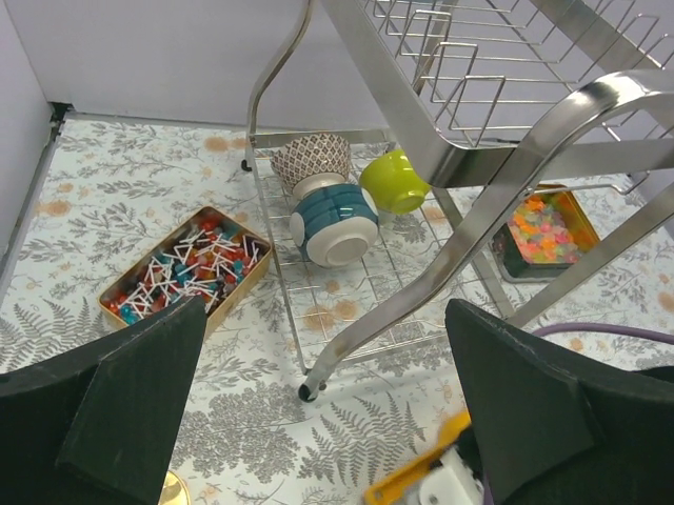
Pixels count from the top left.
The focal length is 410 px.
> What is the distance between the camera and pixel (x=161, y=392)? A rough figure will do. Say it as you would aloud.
eleven centimetres
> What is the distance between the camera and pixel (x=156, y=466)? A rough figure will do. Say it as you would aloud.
eleven centimetres
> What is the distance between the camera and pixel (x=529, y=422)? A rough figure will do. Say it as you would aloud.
nine centimetres
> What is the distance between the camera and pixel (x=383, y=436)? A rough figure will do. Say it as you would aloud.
forty-eight centimetres
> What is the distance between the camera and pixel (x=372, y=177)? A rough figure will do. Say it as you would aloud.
fifty-eight centimetres
